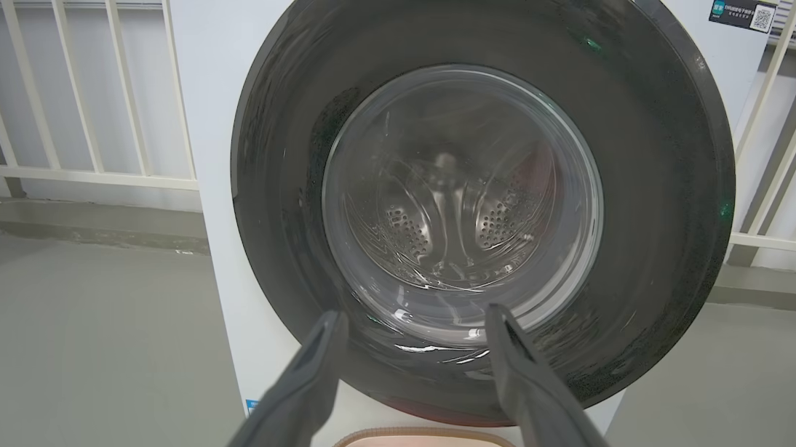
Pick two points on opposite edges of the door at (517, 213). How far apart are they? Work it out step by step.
Actual span ≈ 46.7 cm
Opposite edges: (235, 213), (733, 213)
Span in pixels = 733 - 235 = 498 px
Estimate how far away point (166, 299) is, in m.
0.963
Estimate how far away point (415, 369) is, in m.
0.445
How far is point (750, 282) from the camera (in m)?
1.264
